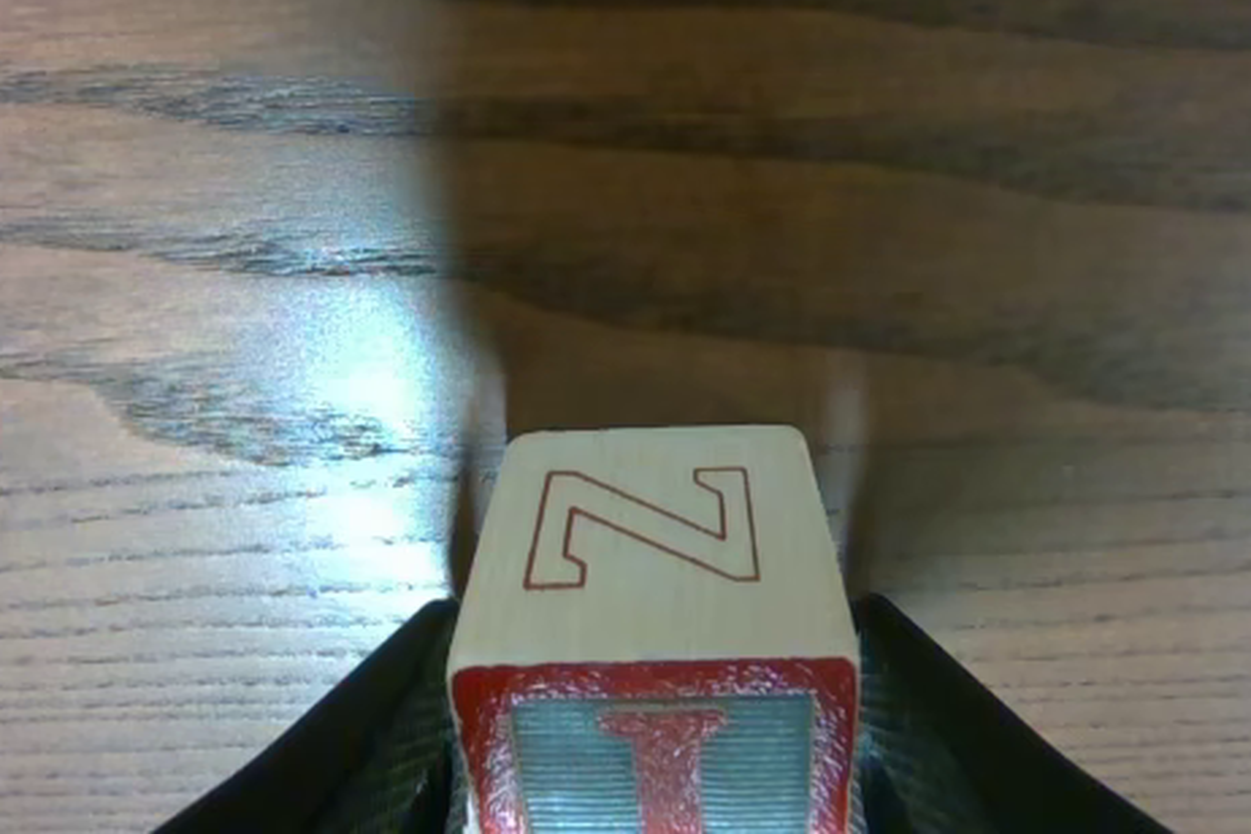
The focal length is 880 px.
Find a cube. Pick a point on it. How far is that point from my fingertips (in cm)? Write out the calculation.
Where the fingertips would meet: pixel (642, 665), depth ≈ 9.5 cm
Cube: pixel (656, 643), depth ≈ 6.7 cm
Forward = object depth - fingertip depth = 6.7 - 9.5 = -2.8 cm
Right of the fingertips ≈ 0.1 cm
Down from the fingertips ≈ -1.2 cm
Total distance = sqrt(forward^2 + right^2 + down^2) = sqrt((-2.8)^2 + 0.1^2 + (-1.2)^2) = 3.0 cm
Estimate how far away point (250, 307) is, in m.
0.083
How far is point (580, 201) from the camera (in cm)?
7.8
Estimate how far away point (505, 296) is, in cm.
8.2
